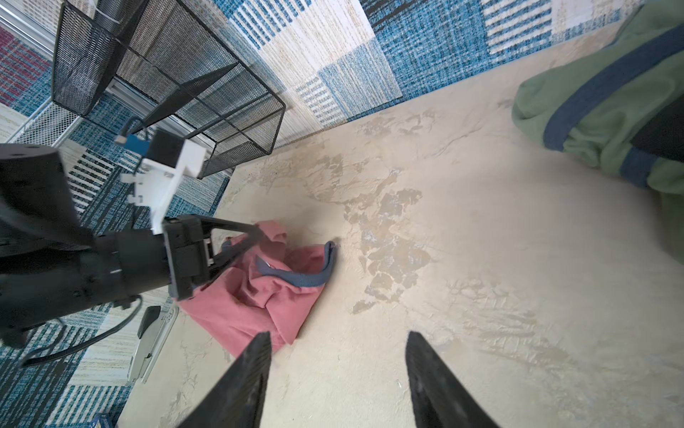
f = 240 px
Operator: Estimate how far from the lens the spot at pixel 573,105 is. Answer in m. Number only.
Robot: 0.179
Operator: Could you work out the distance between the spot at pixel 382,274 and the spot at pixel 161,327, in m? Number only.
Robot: 0.572
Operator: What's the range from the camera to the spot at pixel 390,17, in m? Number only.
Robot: 0.354
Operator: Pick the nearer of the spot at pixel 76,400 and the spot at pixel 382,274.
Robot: spot at pixel 382,274
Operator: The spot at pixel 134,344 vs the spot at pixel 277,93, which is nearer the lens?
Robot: spot at pixel 277,93
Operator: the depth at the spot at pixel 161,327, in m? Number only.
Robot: 0.569
